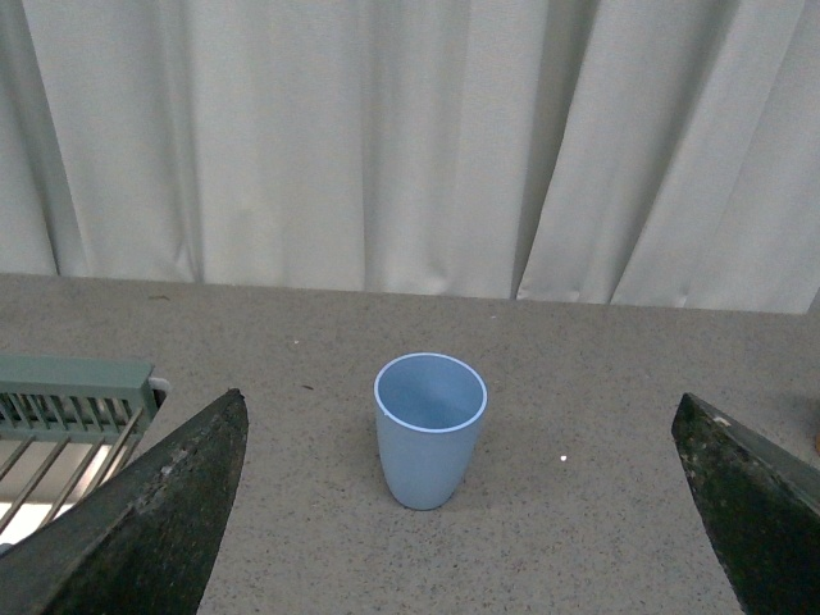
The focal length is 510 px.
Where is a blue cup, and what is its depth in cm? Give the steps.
Pixel: (431, 396)
Edges: (430, 354), (430, 508)
Apparent size = 508 - 354 = 154 px
Physical size ≈ 11.8 cm
Depth = focal length × physical size / apparent size = 510 × 11.8 / 154 = 39.1 cm
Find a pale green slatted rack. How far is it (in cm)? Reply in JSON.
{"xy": [58, 400], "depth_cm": 49.4}
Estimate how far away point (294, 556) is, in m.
0.363
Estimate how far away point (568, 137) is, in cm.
55.3
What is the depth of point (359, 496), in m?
0.409
